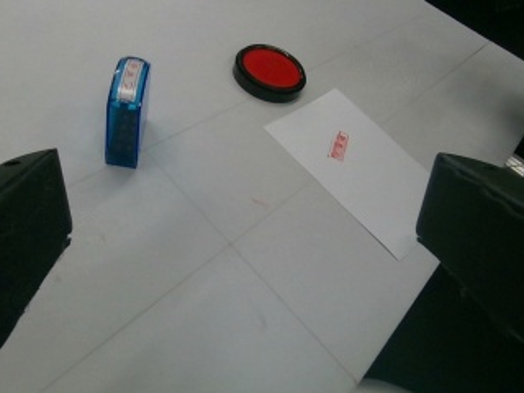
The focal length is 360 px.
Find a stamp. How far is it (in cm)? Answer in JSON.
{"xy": [125, 112], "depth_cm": 20.7}
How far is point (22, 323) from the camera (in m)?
0.173
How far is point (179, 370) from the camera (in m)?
0.179
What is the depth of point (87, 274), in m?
0.194
